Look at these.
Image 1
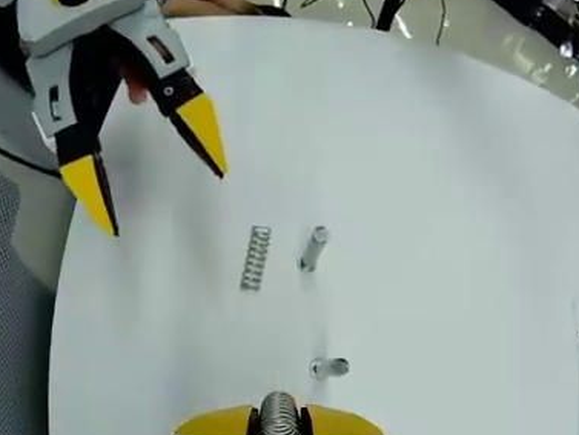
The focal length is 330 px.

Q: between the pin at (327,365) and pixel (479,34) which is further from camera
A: Pixel (479,34).
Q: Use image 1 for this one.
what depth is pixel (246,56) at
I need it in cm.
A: 38.8 cm.
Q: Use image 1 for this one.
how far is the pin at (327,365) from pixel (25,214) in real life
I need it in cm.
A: 29.3 cm.
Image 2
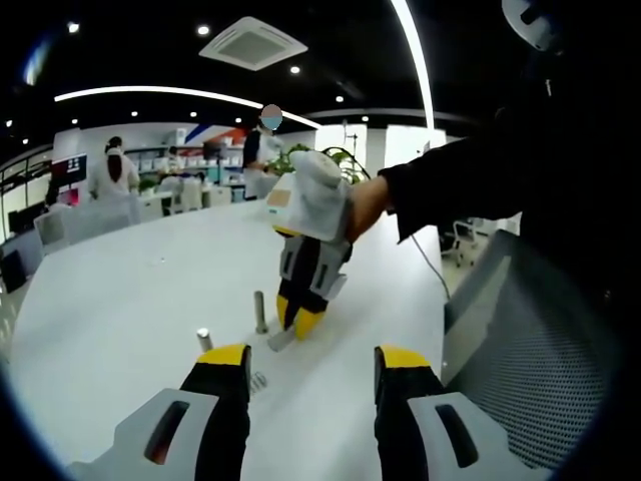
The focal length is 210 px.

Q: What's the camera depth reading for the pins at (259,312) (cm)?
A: 24.1 cm.
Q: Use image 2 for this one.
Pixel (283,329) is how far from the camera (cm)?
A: 25.6 cm.
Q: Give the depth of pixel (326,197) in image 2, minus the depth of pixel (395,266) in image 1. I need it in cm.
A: -10.0 cm.
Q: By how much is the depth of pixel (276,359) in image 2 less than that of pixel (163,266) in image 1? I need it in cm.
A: 3.6 cm.
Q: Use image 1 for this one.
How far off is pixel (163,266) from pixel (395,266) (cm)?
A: 19.6 cm.
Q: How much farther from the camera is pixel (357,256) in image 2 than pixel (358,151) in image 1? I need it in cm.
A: 20.1 cm.
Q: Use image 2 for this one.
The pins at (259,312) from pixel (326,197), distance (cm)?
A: 15.8 cm.
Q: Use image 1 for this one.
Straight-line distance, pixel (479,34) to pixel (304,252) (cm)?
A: 291.6 cm.
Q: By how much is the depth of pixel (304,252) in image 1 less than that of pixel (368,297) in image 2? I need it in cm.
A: 10.3 cm.
